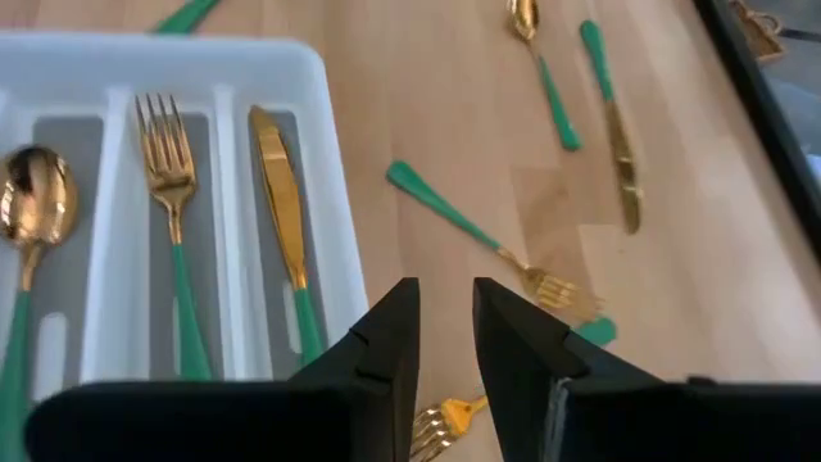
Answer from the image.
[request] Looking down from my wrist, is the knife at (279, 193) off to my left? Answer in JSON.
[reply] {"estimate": true}
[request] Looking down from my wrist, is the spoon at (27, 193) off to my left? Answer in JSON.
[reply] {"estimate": true}
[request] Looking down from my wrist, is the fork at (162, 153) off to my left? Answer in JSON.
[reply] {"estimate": true}
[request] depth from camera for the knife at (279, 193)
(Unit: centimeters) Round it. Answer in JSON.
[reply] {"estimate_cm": 27}
